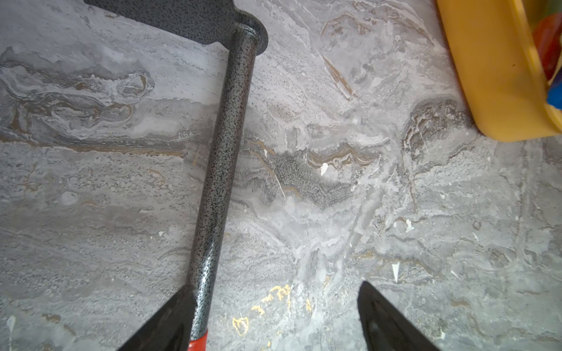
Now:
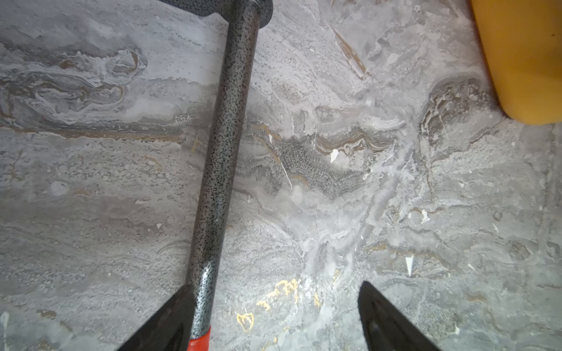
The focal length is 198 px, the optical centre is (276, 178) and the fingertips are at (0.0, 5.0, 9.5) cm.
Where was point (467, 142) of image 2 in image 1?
[446, 157]
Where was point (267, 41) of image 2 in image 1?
[263, 66]
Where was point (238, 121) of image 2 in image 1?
[236, 138]
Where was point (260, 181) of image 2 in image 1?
[256, 192]
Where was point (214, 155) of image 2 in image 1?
[214, 168]
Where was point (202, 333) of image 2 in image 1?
[200, 335]
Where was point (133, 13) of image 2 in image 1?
[143, 41]
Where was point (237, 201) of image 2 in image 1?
[234, 211]
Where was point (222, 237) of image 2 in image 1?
[220, 244]
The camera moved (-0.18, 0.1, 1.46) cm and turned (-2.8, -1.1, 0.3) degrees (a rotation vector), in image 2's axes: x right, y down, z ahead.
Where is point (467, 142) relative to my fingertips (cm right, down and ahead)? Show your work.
In image 1: (446, 157)
Lens distortion: small
Without the rotation = (446, 157) rotated by (2.8, 1.1, -0.3) degrees = (454, 146)
Parallax in x = 454 - 467 = -13 px
Pixels from centre = 454 - 276 = 178 px
Depth = (focal length * move right - pixels from centre * move ahead) / parallax = (198 * (-0.18) - 178 * 1.46) / (-13) = (-35.64 - 259.88) / (-13) = -295.52 / (-13) = 22.7 cm
Right of the camera ≈ 21.9 cm
Down from the camera ≈ -3.9 cm
From the fingertips = (right, down, depth) - fingertips = (21.9, -3.9, 22.7) - (0.0, 5.0, 9.5) = (21.9, -8.9, 13.2) cm
Would closing now pinch that exact spot? no
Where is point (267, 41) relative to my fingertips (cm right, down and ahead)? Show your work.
In image 1: (263, 66)
Lens distortion: small
Without the rotation = (263, 66) rotated by (2.8, 1.1, -0.3) degrees = (266, 53)
Parallax in y = 53 - 41 = 12 px
Pixels from centre = 53 - 178 = -125 px
Depth = (focal length * move down - pixels from centre * move ahead) / parallax = (198 * 0.1 - (-125) * 1.46) / 12 = (19.8 - (-182.5)) / 12 = 202.3 / 12 = 16.9 cm
Right of the camera ≈ -0.8 cm
Down from the camera ≈ -11.0 cm
From the fingertips = (right, down, depth) - fingertips = (-0.8, -11.0, 16.9) - (0.0, 5.0, 9.5) = (-0.8, -16.0, 7.4) cm
Would closing now pinch that exact spot? no
